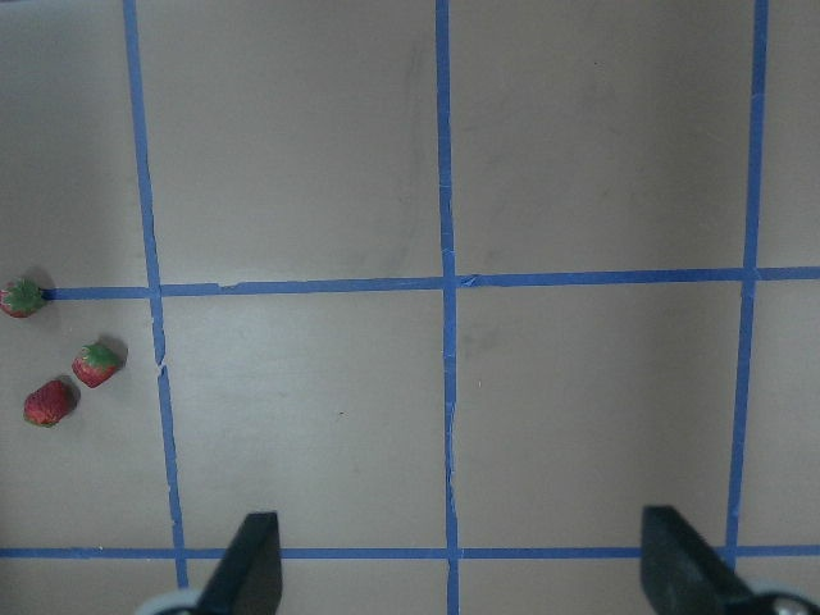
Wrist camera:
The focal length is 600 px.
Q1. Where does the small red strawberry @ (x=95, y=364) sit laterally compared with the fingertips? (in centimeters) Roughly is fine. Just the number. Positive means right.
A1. -27

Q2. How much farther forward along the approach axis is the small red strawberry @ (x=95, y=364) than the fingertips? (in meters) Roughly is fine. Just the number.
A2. 0.31

